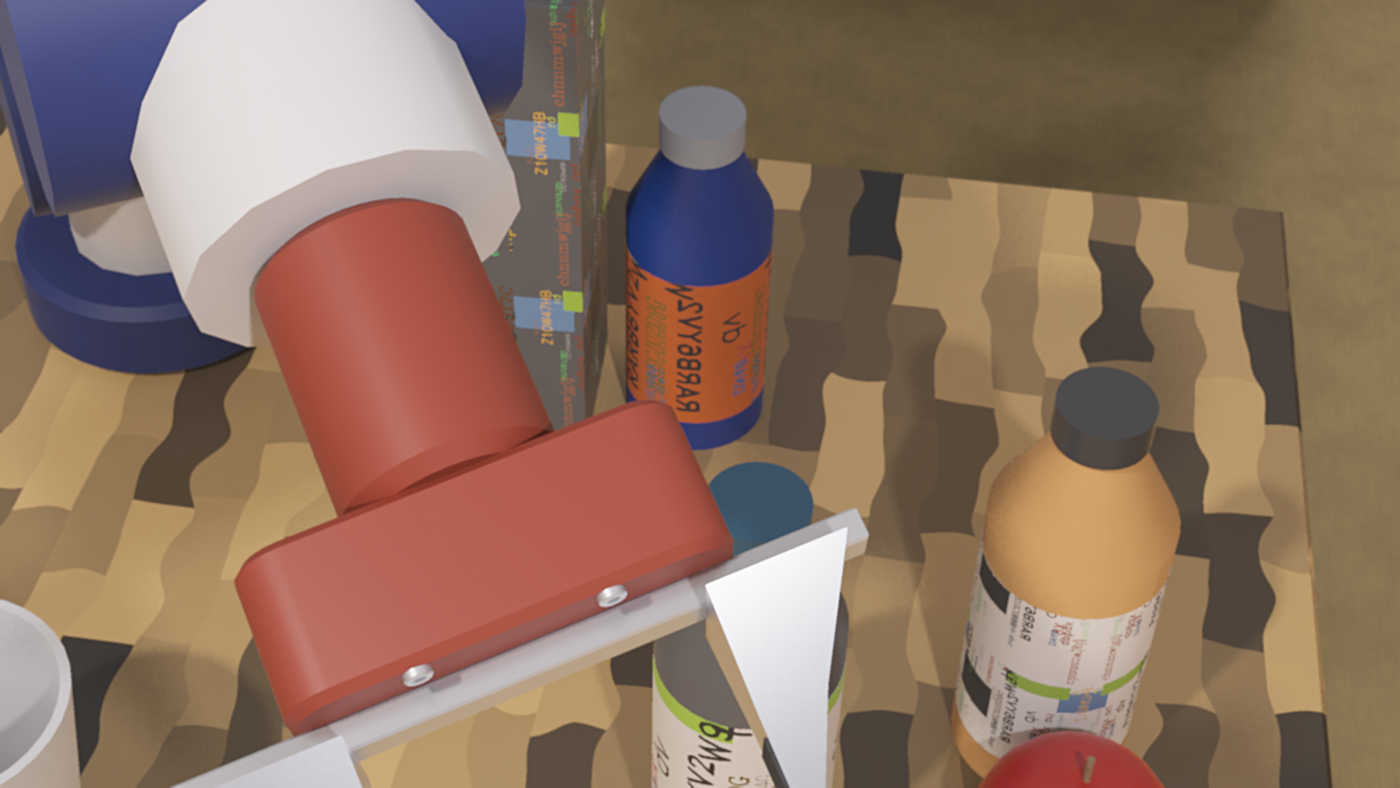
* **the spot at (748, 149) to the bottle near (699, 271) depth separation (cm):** 116.1
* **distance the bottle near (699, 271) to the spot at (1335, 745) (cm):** 88.3
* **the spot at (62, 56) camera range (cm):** 38.0
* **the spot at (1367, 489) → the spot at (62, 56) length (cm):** 142.9
